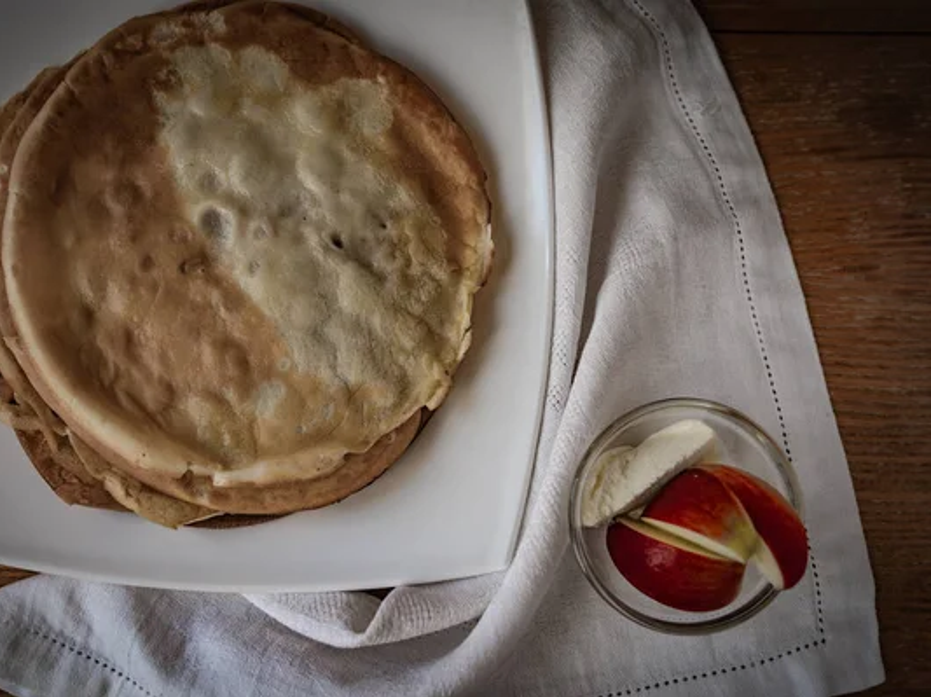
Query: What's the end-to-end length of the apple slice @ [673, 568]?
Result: ~0.058 meters.
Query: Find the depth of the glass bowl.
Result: ~0.648 meters.
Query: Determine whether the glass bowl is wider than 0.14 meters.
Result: Nope.
